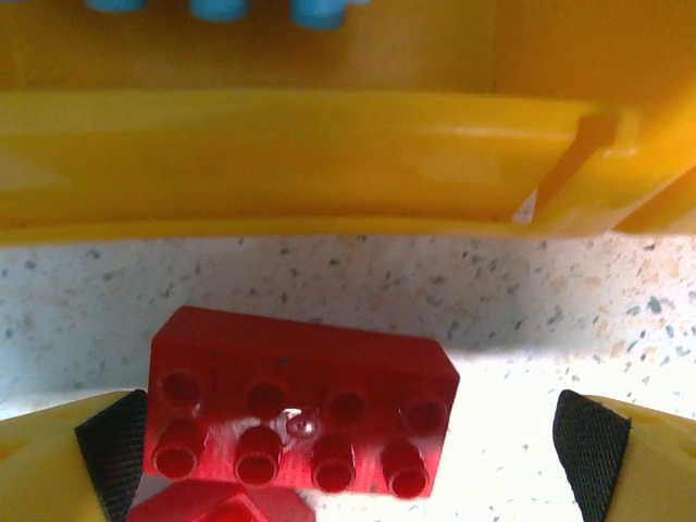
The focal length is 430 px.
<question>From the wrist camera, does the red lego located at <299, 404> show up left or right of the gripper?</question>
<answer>I'd say left.</answer>
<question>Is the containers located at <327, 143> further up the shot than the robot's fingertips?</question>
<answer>Yes.</answer>
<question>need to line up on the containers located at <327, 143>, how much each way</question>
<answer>Move 0.1 inches to the left and 2.4 inches up.</answer>
